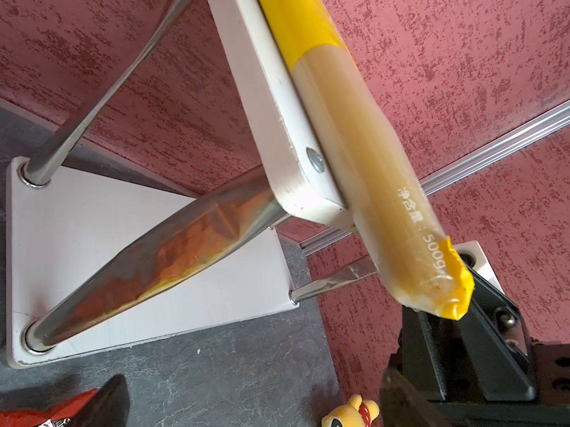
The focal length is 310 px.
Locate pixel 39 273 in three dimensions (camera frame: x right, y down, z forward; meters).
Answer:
(-0.235, 0.053, 0.272)

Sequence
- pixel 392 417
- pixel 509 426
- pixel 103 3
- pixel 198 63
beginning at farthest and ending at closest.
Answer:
pixel 198 63
pixel 103 3
pixel 509 426
pixel 392 417

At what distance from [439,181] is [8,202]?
871 millimetres

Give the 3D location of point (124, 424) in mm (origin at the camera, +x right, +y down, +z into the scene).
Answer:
(-49, 60, 89)

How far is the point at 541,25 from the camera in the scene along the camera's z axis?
1.715ft

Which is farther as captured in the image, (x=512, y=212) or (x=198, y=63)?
(x=512, y=212)

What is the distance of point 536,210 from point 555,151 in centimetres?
13.0

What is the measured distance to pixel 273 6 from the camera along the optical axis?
16.3cm

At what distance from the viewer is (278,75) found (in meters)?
0.145

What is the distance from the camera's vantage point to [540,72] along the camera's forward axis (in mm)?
620

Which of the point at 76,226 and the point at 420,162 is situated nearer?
the point at 76,226

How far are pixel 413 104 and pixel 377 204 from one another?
54.7 centimetres

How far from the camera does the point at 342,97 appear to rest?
13.8cm

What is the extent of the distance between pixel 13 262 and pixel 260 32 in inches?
11.28

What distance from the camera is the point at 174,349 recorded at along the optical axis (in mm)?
435

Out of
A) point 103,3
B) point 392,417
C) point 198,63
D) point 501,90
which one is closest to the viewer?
point 392,417

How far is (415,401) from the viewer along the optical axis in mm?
82

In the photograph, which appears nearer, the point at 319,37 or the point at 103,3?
the point at 319,37

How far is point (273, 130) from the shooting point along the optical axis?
129mm

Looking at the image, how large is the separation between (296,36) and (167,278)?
0.463 feet

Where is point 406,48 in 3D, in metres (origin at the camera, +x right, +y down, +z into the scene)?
(0.180, -0.234, 0.487)

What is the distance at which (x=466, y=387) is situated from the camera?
0.169 meters
